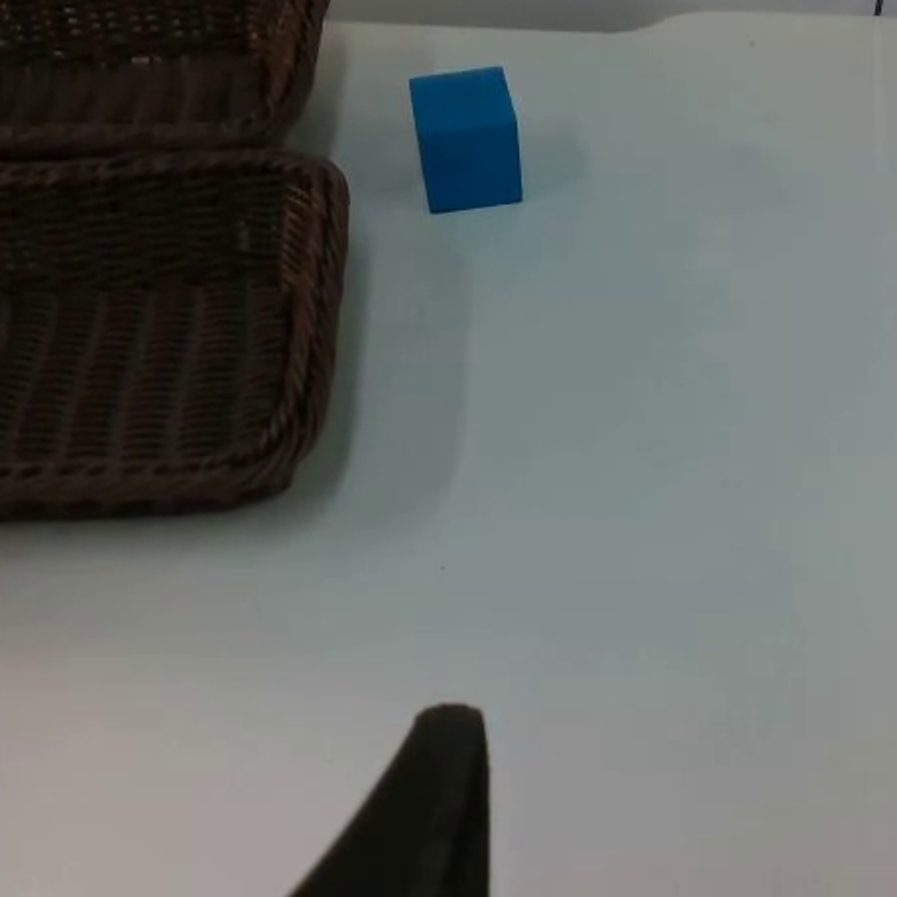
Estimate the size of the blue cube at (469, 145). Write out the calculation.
Physical span ≈ 6.6 cm
Endpoints: (459, 74), (478, 208)
Span in the image = √((478 - 459)² + (208 - 74)²) = 135 px
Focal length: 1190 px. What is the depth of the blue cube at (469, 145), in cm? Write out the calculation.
Depth = focal length × physical span / span in the image = 1190 × 6.6 / 135 = 58.2 cm
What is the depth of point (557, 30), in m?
0.754
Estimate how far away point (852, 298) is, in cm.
56.5
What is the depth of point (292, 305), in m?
0.557
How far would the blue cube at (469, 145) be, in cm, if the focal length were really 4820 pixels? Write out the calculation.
Depth = focal length × physical span / span in the image = 4820 × 6.6 / 135 = 235.6 cm
